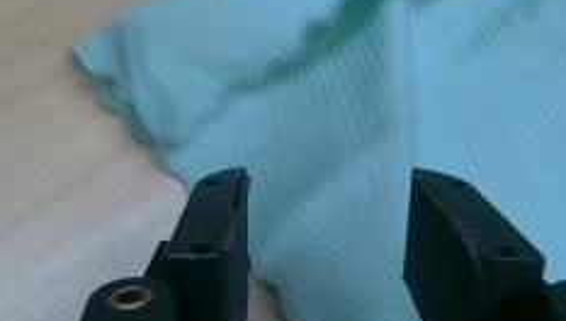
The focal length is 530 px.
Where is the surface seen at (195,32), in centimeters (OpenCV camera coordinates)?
(-2.6, -3.8, 16.1)

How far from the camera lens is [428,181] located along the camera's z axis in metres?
0.10

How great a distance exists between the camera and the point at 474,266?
73 mm

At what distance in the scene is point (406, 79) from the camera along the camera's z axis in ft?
0.54

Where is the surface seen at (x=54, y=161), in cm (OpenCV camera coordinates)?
(-6.1, 0.0, 14.0)

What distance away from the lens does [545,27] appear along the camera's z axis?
0.19m

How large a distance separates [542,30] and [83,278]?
16.8 cm

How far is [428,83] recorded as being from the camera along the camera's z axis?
6.61 inches

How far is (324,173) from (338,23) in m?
0.06

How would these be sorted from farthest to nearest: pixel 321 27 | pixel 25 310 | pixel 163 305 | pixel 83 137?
pixel 321 27 → pixel 83 137 → pixel 25 310 → pixel 163 305

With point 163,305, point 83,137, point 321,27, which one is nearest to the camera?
point 163,305

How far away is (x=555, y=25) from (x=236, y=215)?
15.6 centimetres

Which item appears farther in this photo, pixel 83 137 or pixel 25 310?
pixel 83 137

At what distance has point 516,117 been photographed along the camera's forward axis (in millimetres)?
165

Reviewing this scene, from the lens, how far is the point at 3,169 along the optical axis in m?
0.14

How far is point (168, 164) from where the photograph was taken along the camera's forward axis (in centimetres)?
14.3

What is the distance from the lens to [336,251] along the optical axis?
116 millimetres

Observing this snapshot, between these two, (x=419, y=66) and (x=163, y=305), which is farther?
(x=419, y=66)

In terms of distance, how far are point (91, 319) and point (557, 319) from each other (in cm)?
5.8

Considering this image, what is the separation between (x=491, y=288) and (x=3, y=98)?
136mm

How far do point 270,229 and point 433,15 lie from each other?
0.11 meters

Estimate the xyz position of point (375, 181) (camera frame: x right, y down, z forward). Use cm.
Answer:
(2.3, 0.5, 13.1)
